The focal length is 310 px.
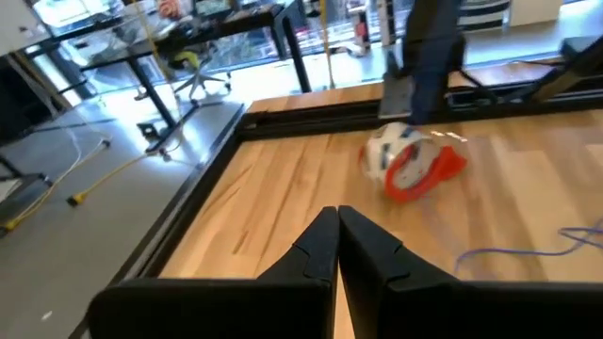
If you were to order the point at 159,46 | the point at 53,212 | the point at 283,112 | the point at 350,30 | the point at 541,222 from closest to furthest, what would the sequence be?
the point at 541,222 → the point at 283,112 → the point at 159,46 → the point at 53,212 → the point at 350,30

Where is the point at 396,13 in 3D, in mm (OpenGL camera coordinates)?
(799, 1380, -2628)

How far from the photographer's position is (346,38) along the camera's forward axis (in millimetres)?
3116

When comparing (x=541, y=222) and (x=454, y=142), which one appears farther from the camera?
(x=454, y=142)

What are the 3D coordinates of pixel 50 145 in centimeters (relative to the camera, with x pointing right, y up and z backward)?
(-283.8, 30.0, -336.7)

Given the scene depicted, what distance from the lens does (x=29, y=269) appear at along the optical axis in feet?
5.888

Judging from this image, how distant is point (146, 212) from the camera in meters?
1.949

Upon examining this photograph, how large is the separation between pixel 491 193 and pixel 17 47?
4353 mm

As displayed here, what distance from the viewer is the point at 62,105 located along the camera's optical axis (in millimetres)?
3744

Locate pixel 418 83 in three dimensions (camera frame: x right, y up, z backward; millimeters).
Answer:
(178, 139, -473)

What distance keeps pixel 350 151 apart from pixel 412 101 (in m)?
0.132

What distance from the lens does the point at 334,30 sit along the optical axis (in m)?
3.120

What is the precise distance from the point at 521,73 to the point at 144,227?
1.942 metres

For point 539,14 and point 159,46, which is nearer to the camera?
point 159,46

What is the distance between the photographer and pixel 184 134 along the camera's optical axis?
2.710 m

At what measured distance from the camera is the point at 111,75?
368.5cm

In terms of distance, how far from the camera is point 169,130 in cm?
274.1

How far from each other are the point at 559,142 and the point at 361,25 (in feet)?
9.432

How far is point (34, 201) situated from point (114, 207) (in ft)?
3.077

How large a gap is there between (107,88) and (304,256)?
4761mm

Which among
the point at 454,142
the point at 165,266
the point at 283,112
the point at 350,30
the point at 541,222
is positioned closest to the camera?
the point at 541,222

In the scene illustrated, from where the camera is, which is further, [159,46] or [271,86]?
[271,86]

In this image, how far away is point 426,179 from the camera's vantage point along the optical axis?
37.8cm
